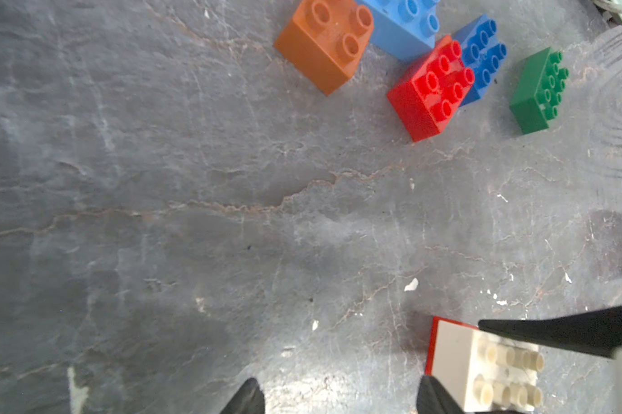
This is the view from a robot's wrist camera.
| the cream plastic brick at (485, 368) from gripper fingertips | 76 mm. |
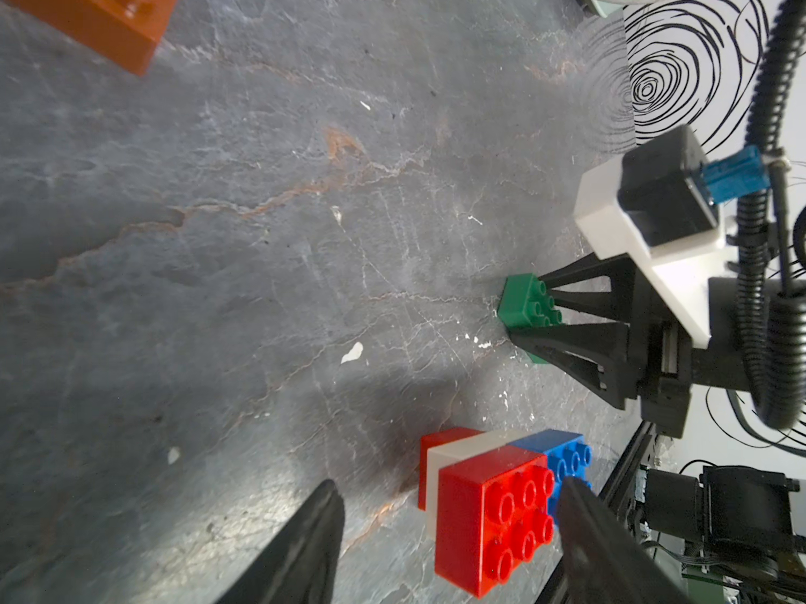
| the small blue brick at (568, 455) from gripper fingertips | 92 mm. |
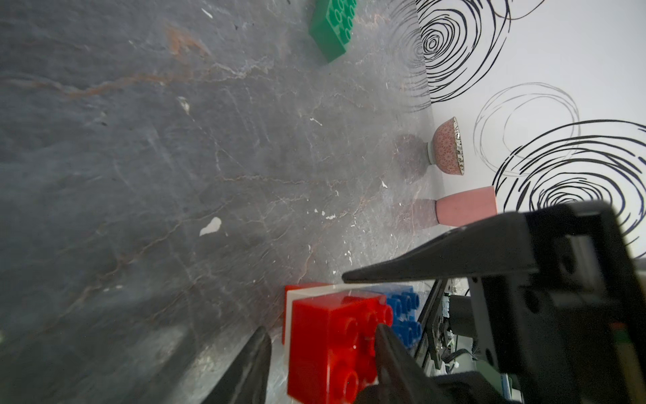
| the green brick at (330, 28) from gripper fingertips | 207 mm. |
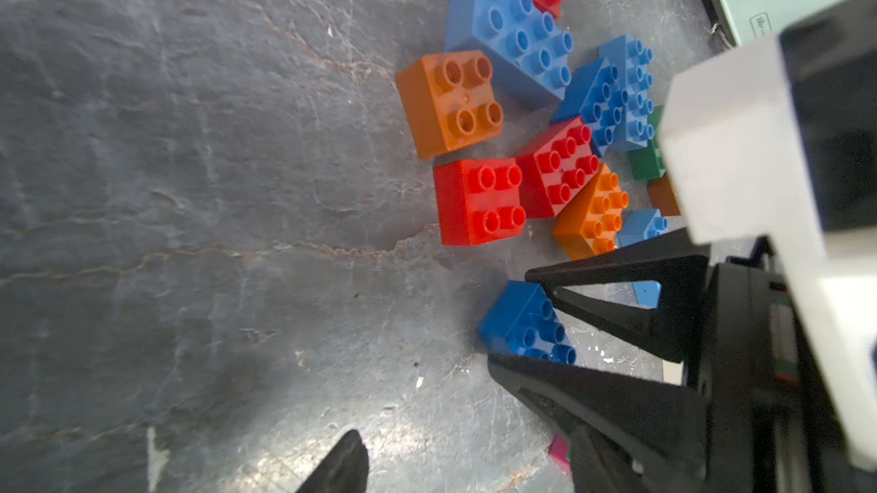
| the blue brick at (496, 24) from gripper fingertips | 143 mm. |
